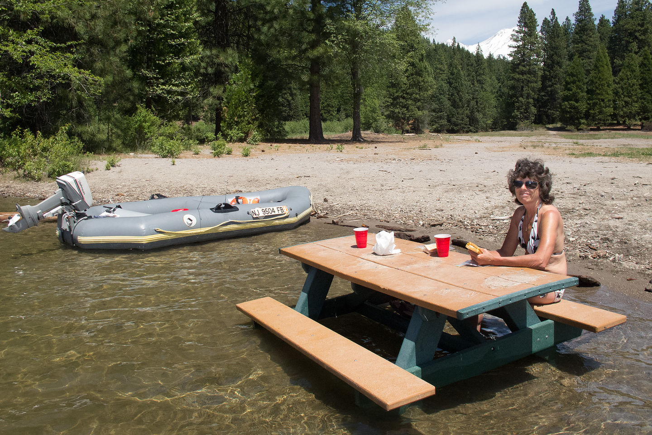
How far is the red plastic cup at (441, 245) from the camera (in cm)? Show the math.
Edge pixels: (442, 233), (442, 257)
Physical size ≈ 16.9 cm
Size in pixels = 257 − 233 = 24 px
Focal length ≈ 490 px
Distance from the camera = focal length × physical size ÷ size in pixels = 490 × 16.9 ÷ 24 = 345.0 cm
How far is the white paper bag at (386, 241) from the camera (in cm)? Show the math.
Edge pixels: (372, 249), (400, 249)
Physical size ≈ 21.3 cm
Size in pixels = 400 − 372 = 28 px
Distance from the camera = focal length × physical size ÷ size in pixels = 490 × 21.3 ÷ 28 = 372.8 cm
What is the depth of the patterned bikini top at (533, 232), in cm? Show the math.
Edge pixels: (538, 204), (535, 252)
Physical size ≈ 33.5 cm
Size in pixels = √((538 − 535)² + (252 − 204)²) = 48 px
Distance from the camera = focal length × physical size ÷ size in pixels = 490 × 33.5 ÷ 48 = 342.0 cm
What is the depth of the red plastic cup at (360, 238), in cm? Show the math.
Edge pixels: (360, 227), (360, 248)
Physical size ≈ 17.4 cm
Size in pixels = 248 − 227 = 21 px
Distance from the camera = focal length × physical size ÷ size in pixels = 490 × 17.4 ÷ 21 = 406.0 cm
